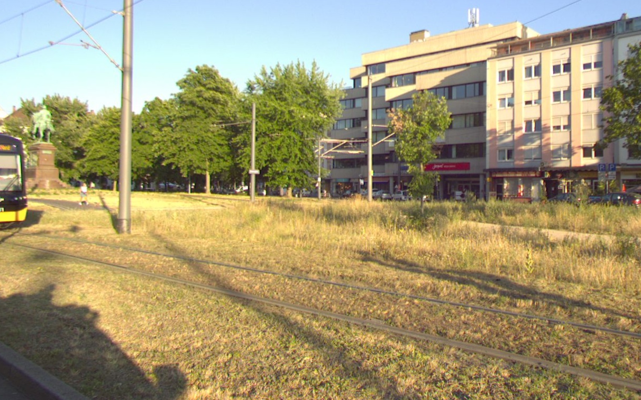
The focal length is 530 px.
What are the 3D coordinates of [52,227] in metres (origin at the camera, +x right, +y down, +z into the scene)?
(-10.60, 1.03, 22.71)

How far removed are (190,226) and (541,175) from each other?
143 feet

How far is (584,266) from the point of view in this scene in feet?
31.4

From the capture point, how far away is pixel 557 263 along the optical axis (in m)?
10.2

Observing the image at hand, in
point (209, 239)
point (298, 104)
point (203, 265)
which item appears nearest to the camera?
point (203, 265)

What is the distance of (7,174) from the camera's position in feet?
71.0

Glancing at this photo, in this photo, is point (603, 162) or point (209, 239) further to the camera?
point (603, 162)

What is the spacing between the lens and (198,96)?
216ft

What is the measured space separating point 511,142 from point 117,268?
5282 cm

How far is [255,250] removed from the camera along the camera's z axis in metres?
13.2

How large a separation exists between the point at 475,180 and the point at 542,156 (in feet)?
63.2

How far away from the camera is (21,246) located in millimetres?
15362

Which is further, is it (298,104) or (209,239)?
(298,104)

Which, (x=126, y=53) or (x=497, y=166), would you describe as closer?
(x=126, y=53)

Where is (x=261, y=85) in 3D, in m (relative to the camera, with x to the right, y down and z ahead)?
(-6.80, -13.12, 62.45)

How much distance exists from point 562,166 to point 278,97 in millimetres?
32365

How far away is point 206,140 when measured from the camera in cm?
6665

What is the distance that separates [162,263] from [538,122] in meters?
52.0

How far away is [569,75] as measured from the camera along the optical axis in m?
51.6

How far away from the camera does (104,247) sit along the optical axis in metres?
14.5

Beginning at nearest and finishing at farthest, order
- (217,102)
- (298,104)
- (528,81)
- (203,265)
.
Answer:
(203,265), (528,81), (298,104), (217,102)

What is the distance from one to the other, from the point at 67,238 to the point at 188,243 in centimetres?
502

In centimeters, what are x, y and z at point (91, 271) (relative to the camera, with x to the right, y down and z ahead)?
(-395, 120, 988)
